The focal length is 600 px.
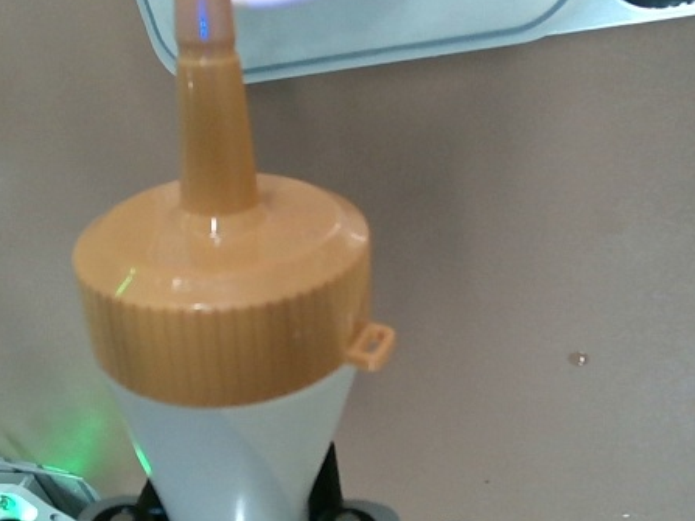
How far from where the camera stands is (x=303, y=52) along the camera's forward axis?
0.665 feet

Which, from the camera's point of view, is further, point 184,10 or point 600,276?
point 600,276

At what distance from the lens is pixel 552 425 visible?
0.33m

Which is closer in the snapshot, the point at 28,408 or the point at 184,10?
the point at 184,10

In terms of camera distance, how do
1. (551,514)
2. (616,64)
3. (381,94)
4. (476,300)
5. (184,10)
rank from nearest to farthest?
(184,10) < (616,64) < (381,94) < (476,300) < (551,514)

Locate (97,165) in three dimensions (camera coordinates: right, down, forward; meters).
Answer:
(-0.129, -0.049, 0.300)

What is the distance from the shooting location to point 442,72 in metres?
0.23

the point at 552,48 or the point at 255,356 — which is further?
the point at 552,48

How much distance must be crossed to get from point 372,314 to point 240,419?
22.1 cm

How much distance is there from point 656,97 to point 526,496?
0.25m

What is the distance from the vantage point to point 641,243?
25.6 centimetres

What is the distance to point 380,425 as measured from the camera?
1.199ft

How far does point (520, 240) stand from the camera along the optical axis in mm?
269

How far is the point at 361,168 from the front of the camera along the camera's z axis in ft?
0.87

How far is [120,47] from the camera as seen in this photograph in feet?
0.84

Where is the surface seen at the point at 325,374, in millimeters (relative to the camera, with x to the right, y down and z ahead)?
(-4, 19, 100)

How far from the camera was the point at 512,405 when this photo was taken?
32.8 centimetres

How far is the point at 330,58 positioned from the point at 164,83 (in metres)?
0.10

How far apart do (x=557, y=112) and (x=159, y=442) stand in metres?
0.19

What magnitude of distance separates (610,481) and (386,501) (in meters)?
0.14

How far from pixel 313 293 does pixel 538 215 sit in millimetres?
189

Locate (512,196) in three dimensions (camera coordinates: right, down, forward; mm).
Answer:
(68, -27, 257)

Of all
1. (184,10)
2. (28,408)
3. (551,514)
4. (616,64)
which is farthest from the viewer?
(28,408)
